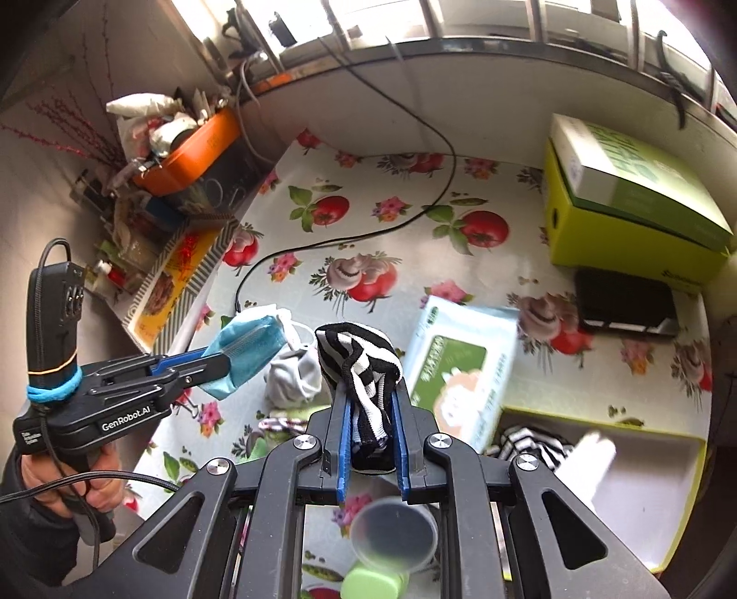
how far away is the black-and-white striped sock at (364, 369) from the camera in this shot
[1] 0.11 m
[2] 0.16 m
1
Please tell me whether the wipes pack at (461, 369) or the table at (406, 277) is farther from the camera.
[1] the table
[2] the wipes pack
1
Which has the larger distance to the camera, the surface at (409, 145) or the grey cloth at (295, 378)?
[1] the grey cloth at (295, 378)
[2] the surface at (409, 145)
2
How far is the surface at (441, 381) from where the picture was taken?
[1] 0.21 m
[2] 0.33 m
1
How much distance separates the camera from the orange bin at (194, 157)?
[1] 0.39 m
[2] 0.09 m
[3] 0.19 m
1
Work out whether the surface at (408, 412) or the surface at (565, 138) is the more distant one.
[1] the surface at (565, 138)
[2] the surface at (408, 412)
1
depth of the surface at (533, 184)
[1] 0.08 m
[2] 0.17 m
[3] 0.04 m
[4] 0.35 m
4
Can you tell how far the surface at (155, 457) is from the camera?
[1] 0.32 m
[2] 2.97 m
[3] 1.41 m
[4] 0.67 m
1
